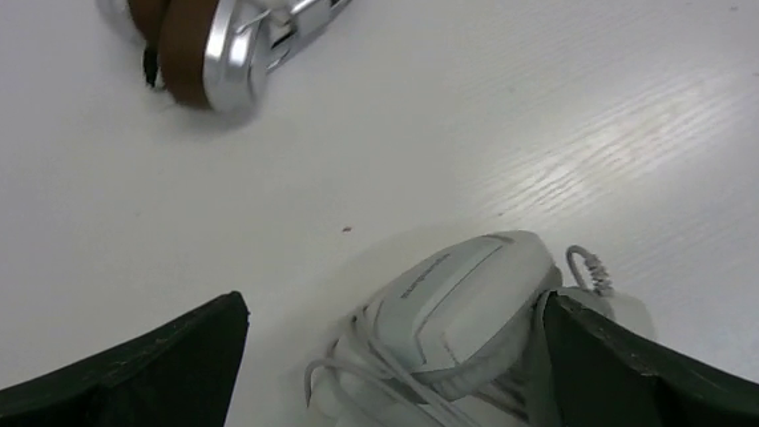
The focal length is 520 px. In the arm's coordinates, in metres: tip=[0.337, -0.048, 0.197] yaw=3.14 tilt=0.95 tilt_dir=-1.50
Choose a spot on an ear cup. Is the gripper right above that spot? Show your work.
Ear cup: pixel (189, 19)
Spot straight below the gripper: (424, 296)
Error right in the image ≈ -0.124 m
Error up in the image ≈ 0.147 m
Image right, in the arm's axes = (cos(yaw), sin(yaw)) = (cos(3.14), sin(3.14)) = (-1.000, 0.002)
Image up, in the arm's axes = (-sin(yaw), cos(yaw)) = (-0.002, -1.000)
Move = error right × image right + error up × image up = -0.124 × (-1.000, 0.002) + 0.147 × (-0.002, -1.000) = (0.124, -0.147) m
Goal = tip + move = (0.337, -0.048) + (0.124, -0.147) = (0.461, -0.195) m
Length of the move = √(0.124² + (-0.147)²) = 0.192 m
Lined up (within 0.02 m)? 0.192 ≥ 0.02, so no
